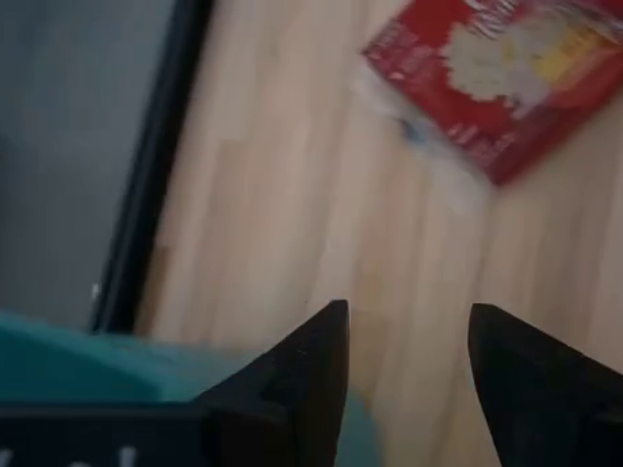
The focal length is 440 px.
Find the bag. Give the pixel, then the depth in centimeters.
(x=501, y=65), 21.2 cm

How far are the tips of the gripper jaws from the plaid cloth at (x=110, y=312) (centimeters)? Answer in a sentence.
I can't answer that: there isn't a plaid cloth in the photo.

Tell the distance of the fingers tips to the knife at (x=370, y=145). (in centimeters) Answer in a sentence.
I can't tell, because I don't see any knife.

